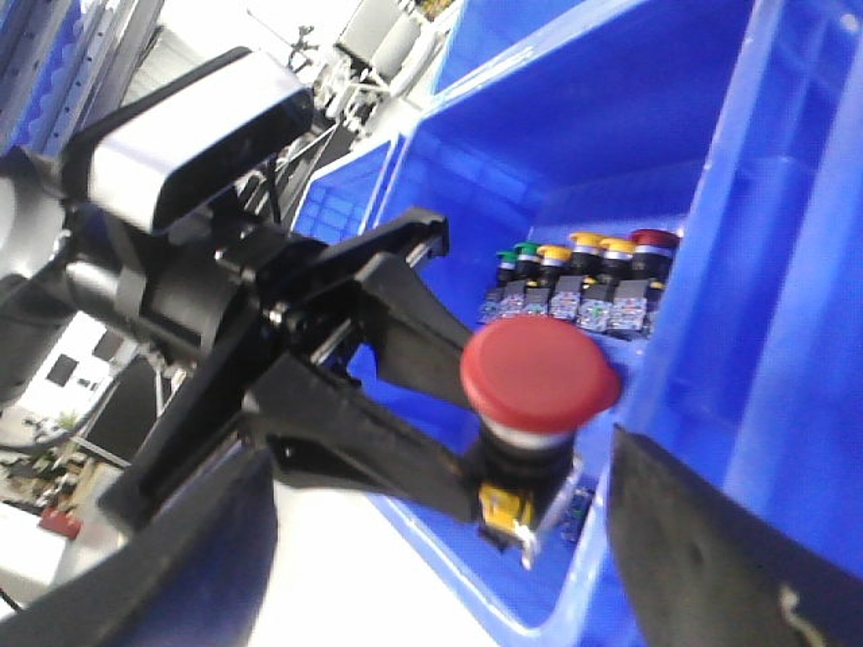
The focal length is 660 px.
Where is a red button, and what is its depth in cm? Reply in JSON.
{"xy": [537, 376], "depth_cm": 17.1}
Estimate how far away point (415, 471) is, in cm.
19.2
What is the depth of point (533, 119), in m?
0.53
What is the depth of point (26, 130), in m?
0.83
